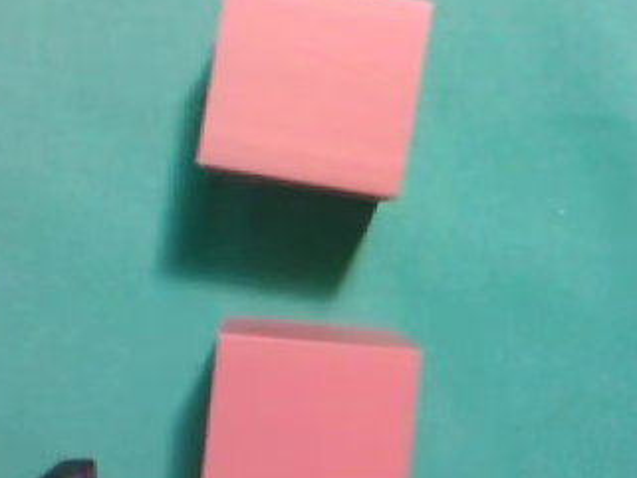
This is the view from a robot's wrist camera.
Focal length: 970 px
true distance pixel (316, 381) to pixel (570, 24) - 0.080 meters
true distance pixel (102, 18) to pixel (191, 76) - 0.018 meters
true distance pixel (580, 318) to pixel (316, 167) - 0.062 meters
